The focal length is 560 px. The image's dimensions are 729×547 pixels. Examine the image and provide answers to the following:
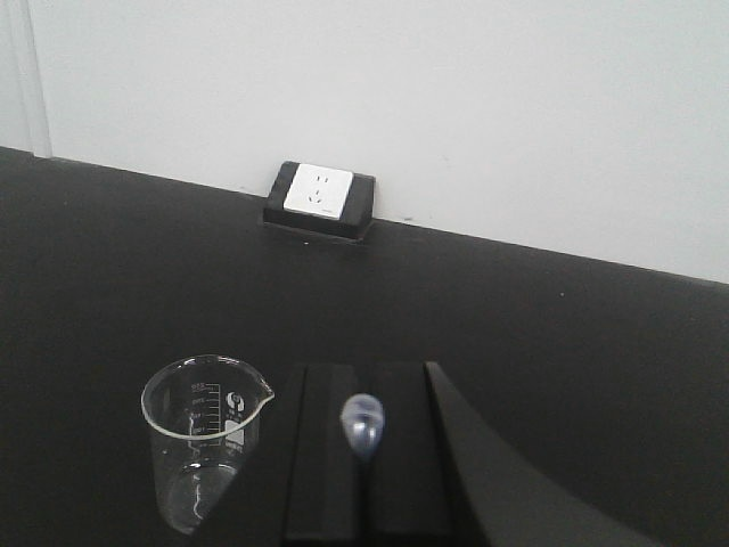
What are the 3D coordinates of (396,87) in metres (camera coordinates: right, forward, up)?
(0.046, 0.790, 0.236)

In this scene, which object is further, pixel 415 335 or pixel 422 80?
pixel 422 80

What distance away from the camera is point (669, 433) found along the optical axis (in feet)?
1.70

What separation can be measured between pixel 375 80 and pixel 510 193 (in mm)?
253

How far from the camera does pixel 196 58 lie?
33.01 inches

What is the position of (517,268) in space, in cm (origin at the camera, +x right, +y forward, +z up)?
(21.3, 78.0, -1.8)

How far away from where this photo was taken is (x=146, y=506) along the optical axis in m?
0.39

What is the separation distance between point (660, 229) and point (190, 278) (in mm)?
637

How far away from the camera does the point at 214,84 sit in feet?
2.79

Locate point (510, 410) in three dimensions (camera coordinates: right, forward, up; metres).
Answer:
(0.135, 0.520, -0.144)

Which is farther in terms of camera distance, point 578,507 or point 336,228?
point 336,228

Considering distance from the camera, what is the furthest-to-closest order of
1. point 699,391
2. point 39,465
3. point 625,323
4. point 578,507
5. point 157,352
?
1. point 625,323
2. point 699,391
3. point 157,352
4. point 39,465
5. point 578,507

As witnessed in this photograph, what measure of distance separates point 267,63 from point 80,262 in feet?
1.24

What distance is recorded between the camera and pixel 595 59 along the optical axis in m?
0.72

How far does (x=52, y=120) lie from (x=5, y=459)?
0.69 meters

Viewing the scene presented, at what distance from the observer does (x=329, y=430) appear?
0.09 m

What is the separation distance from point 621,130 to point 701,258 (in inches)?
8.76

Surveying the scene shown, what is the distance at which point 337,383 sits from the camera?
0.349 ft

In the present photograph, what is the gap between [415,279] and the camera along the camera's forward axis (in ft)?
2.36

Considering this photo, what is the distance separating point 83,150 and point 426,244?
59.9cm

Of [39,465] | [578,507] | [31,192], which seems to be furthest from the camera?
[31,192]

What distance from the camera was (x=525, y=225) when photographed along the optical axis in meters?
0.84

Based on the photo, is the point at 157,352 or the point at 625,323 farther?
the point at 625,323
